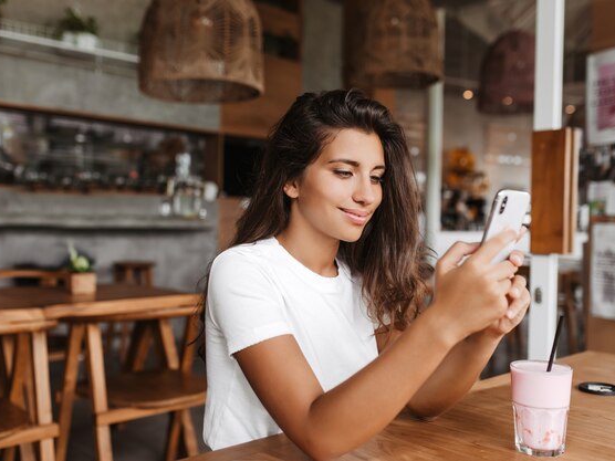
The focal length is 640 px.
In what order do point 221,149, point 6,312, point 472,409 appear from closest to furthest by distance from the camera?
1. point 472,409
2. point 6,312
3. point 221,149

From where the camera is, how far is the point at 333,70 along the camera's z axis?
7.42 m

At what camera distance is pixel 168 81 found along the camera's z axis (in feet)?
10.5

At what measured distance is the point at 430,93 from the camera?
582 centimetres

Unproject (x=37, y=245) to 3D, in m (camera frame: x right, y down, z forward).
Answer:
(-2.27, 0.13, 5.42)

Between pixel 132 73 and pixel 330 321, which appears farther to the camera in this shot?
pixel 132 73

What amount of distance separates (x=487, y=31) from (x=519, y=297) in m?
5.43

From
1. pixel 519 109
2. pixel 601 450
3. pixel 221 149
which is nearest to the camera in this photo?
pixel 601 450

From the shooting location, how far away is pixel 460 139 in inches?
269

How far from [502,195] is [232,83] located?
8.58 feet

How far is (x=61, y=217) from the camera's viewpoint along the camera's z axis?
5.14 m

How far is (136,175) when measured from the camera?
6.30 metres

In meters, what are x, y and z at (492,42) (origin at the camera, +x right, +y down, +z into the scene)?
(1.49, -1.51, 5.15)

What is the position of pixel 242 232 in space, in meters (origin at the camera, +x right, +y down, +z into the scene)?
(-0.13, 0.00, 1.33)

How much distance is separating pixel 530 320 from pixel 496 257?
5.57ft

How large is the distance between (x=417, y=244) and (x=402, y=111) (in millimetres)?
5088

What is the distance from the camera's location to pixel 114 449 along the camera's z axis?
3.15 metres

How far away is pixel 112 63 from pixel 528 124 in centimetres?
409

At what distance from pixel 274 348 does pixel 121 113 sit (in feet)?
17.5

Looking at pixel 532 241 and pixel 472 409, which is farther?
pixel 532 241

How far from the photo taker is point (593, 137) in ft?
9.91

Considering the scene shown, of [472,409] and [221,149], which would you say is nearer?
[472,409]

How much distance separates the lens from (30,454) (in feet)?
7.91
